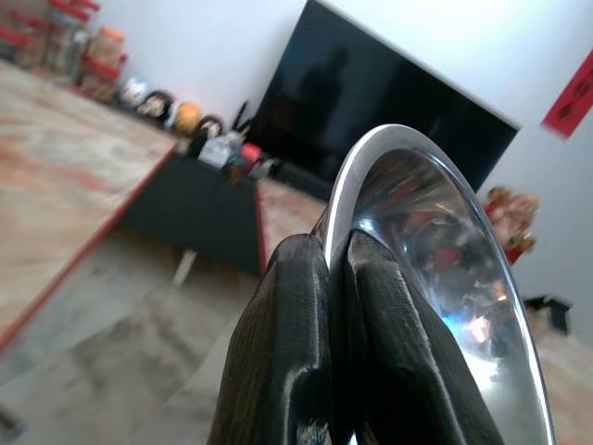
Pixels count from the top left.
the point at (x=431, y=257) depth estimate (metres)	0.190
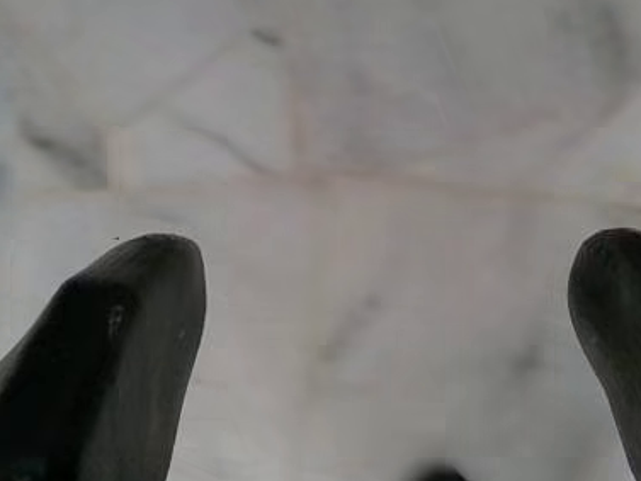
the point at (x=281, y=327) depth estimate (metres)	0.692
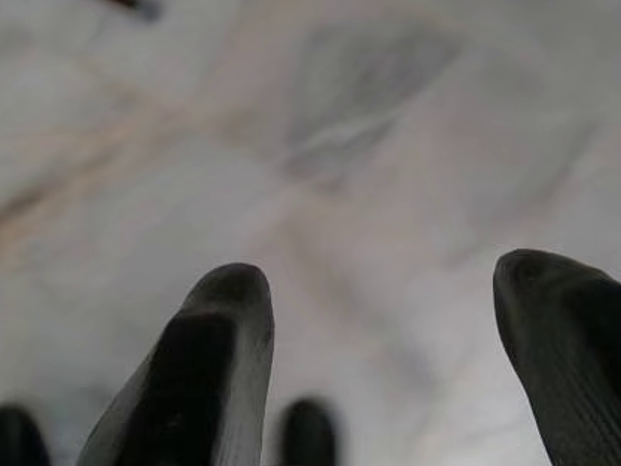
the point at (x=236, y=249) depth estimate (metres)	0.692
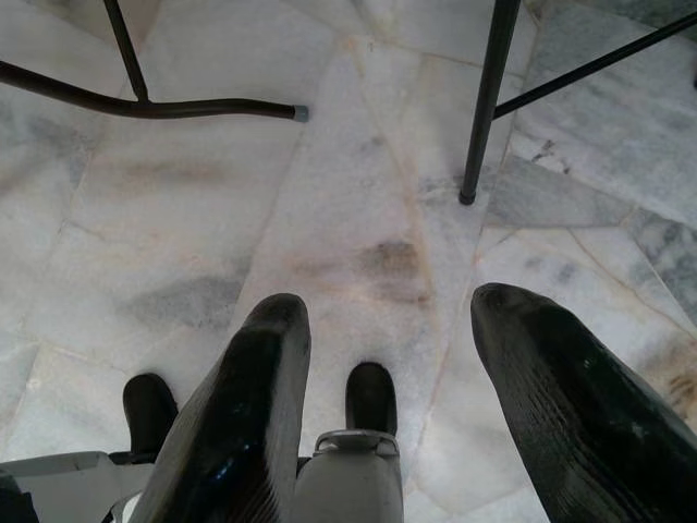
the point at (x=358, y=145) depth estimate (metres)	0.705
